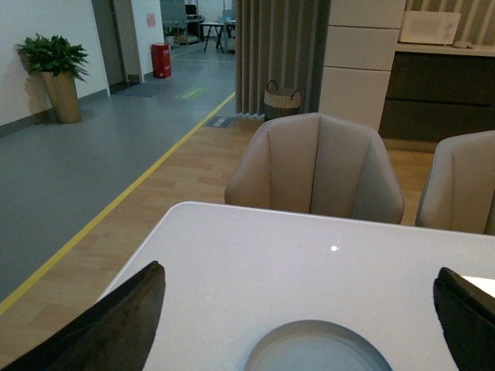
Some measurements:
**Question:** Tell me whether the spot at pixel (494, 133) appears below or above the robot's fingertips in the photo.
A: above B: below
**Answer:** A

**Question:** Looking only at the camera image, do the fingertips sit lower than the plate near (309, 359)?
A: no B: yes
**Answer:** A

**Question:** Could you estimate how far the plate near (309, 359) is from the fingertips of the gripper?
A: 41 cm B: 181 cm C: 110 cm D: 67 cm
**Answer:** A

